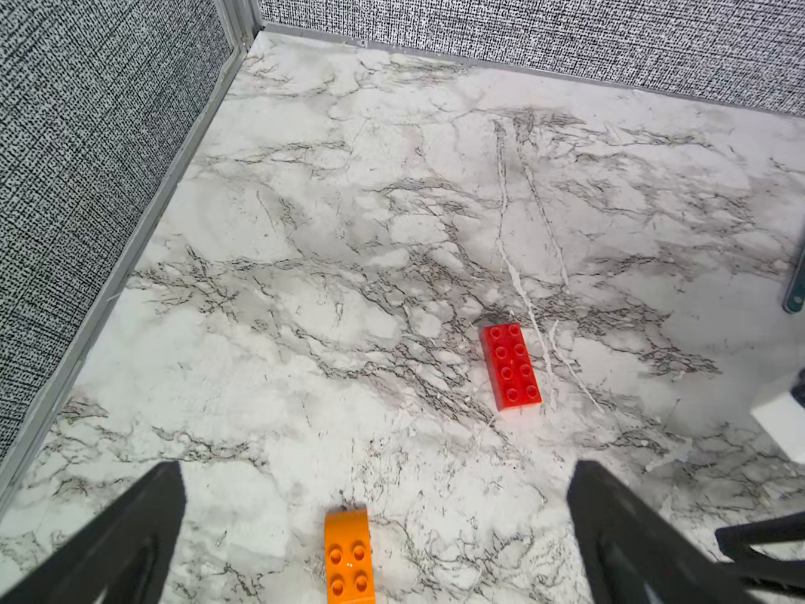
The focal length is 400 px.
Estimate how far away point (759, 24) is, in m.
0.44
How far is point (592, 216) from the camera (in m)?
0.41
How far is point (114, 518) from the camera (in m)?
0.07
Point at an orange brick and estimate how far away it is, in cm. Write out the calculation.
Pixel: (348, 558)
Edge pixels: (325, 559), (370, 556)
Size in pixels = √((370 - 325)² + (559 - 556)²) = 45 px
Actual size ≈ 3.1 cm
Distance = focal length × actual size / size in pixels = 400 × 3.1 / 45 = 27.6 cm
